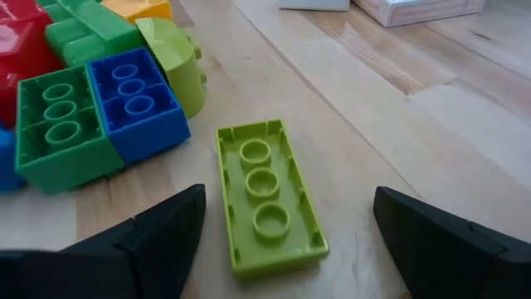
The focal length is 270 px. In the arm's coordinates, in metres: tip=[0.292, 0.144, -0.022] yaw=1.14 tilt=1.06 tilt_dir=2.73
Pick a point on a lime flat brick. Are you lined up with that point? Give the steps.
Lime flat brick: at (269, 197)
Where the gripper would land if it went straight down: (291, 196)
Error right in the image ≈ -0.009 m
Error up in the image ≈ -0.003 m
Image right, in the arm's axes = (cos(yaw), sin(yaw)) = (cos(1.14), sin(1.14)) = (0.418, 0.909)
Image up, in the arm's axes = (-sin(yaw), cos(yaw)) = (-0.909, 0.418)
Move = error right * image right + error up * image up = -0.009 * (0.418, 0.909) + (-0.003) * (-0.909, 0.418) = (-0.001, -0.009) m
Goal = tip + move = (0.292, 0.144) + (-0.001, -0.009) = (0.291, 0.135) m
Length of the move = sqrt((-0.001)^2 + (-0.009)^2) = 0.009 m
Lined up (within 0.02 m)? 0.009 < 0.02, so yes
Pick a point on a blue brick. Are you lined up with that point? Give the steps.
Blue brick: at (136, 101)
Where the gripper would land if it went straight down: (291, 196)
Error right in the image ≈ -0.065 m
Error up in the image ≈ 0.034 m
Image right, in the arm's axes = (cos(yaw), sin(yaw)) = (cos(1.14), sin(1.14)) = (0.418, 0.909)
Image up, in the arm's axes = (-sin(yaw), cos(yaw)) = (-0.909, 0.418)
Move = error right * image right + error up * image up = -0.065 * (0.418, 0.909) + 0.034 * (-0.909, 0.418) = (-0.058, -0.045) m
Goal = tip + move = (0.292, 0.144) + (-0.058, -0.045) = (0.234, 0.099) m
Length of the move = sqrt((-0.058)^2 + (-0.045)^2) = 0.073 m
Lined up (within 0.02 m)? 0.073 >= 0.02, so no
